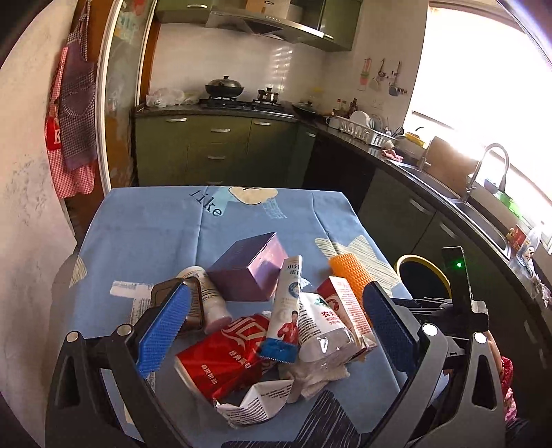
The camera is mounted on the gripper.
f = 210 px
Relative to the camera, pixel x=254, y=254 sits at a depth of 24.5 cm.
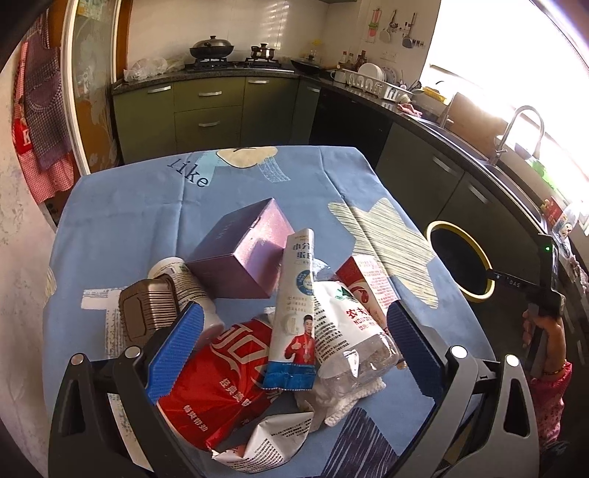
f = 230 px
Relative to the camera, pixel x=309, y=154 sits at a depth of 44.2 cm.
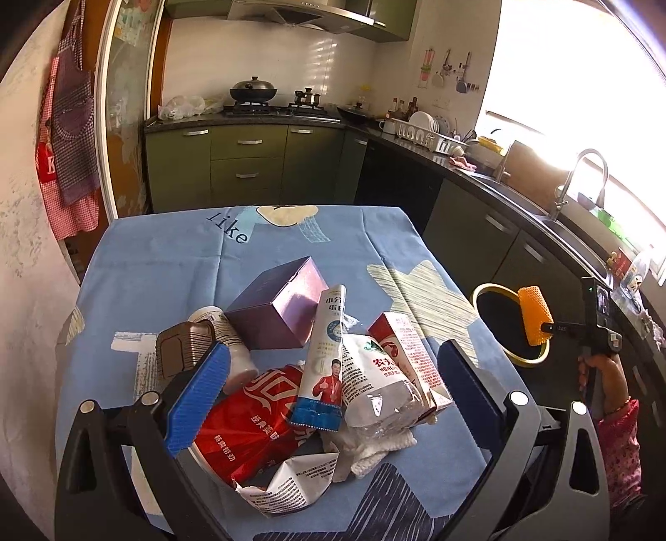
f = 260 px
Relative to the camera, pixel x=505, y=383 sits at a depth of 26.8 cm.
